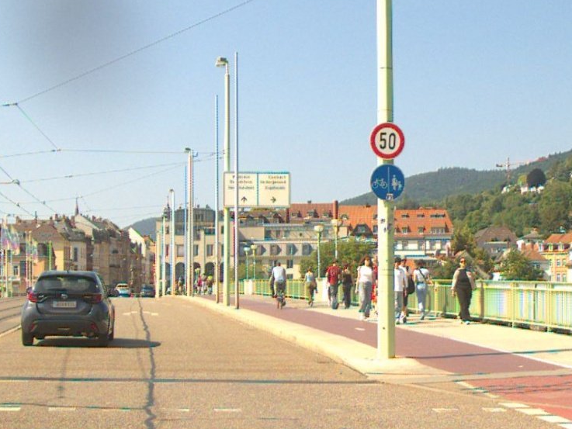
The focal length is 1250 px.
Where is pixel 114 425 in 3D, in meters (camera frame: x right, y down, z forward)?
(-1.66, 1.95, 12.08)

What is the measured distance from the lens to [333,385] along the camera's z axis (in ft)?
54.3

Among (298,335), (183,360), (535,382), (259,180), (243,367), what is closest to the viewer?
(535,382)

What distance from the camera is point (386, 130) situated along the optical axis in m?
20.9

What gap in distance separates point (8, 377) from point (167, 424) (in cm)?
543

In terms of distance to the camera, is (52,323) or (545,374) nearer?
(545,374)

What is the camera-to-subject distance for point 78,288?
24602 millimetres

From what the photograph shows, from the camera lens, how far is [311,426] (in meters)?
12.2

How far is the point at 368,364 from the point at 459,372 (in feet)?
6.35

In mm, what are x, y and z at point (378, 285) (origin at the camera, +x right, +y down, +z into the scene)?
(2563, 1903, 34819)

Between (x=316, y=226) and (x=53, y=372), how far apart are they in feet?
140

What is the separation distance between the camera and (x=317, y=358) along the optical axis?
2123 cm

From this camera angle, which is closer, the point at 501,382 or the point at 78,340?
the point at 501,382

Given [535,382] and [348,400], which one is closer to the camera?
[348,400]

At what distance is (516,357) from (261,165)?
37333 millimetres

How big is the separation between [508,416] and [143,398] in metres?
4.21

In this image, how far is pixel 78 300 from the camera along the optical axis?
79.4 feet

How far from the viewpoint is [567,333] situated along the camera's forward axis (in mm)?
24387

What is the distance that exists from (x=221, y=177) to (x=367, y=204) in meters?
35.9

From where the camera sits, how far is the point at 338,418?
12.8 meters

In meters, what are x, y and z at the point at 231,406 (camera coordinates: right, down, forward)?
(-0.60, 2.03, 13.84)

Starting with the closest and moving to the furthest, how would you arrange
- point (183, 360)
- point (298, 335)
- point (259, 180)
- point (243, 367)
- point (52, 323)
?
point (243, 367) → point (183, 360) → point (52, 323) → point (298, 335) → point (259, 180)

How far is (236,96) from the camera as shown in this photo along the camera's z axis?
168 feet
